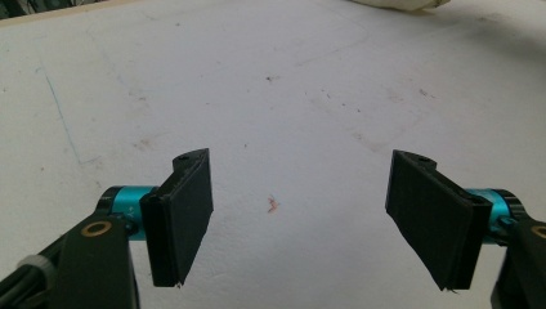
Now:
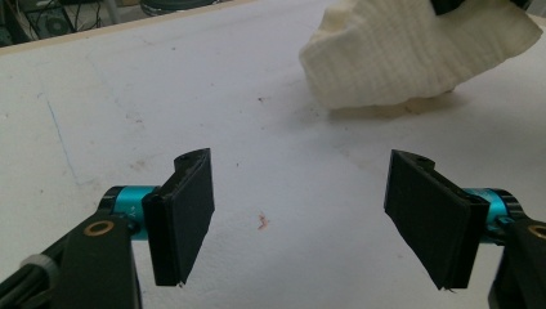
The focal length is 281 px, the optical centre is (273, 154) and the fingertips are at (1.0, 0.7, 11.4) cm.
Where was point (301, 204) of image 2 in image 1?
[312, 187]
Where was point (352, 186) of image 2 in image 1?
[364, 169]
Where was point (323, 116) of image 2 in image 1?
[335, 97]
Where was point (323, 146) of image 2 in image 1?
[335, 128]
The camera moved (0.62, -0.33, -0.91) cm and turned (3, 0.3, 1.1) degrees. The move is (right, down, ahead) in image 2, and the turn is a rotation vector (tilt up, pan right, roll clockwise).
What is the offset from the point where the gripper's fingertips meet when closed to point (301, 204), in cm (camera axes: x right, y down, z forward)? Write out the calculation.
In image 1: (312, 187)
Lens distortion: small
Corrected for the turn = (312, 187) rotated by (-3, -0.3, -1.1) degrees = (312, 201)
Parallax in x = 312 − 301 = 11 px
Pixels from centre = 312 − 273 = 39 px
Depth = (focal length × move right − pixels from centre × move ahead) / parallax = (281 × 0.62 − 39 × (-0.91)) / 11 = (174.22 − (-35.49)) / 11 = 209.71 / 11 = 19.1 cm
Right of the camera = (x − centre x) × depth / focal length = (301 − 273) × 19.1 / 281 = 1.9 cm
Down from the camera = (y − centre y) × depth / focal length = (204 − 154) × 19.1 / 281 = 3.4 cm
Offset = (right, down, depth) − fingertips = (1.9, 3.4, 19.1) − (1.0, 0.7, 11.4) = (0.9, 2.7, 7.7) cm
Is that point where the fingertips would close? no
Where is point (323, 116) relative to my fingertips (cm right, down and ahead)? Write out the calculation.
In image 1: (335, 97)
Lens distortion: small
Corrected for the turn = (335, 97) rotated by (-3, -0.3, -1.1) degrees = (332, 111)
Parallax in x = 332 − 323 = 9 px, too small to triangulate
Estimated depth ≈ 26.5 cm
Right of the camera = (x − centre x) × depth / focal length = (323 − 273) × 26.5 / 281 = 4.7 cm
Down from the camera = (y − centre y) × depth / focal length = (116 − 154) × 26.5 / 281 = -3.6 cm
Offset = (right, down, depth) − fingertips = (4.7, -3.6, 26.5) − (1.0, 0.7, 11.4) = (3.7, -4.3, 15.1) cm
Is that point where the fingertips would close? no
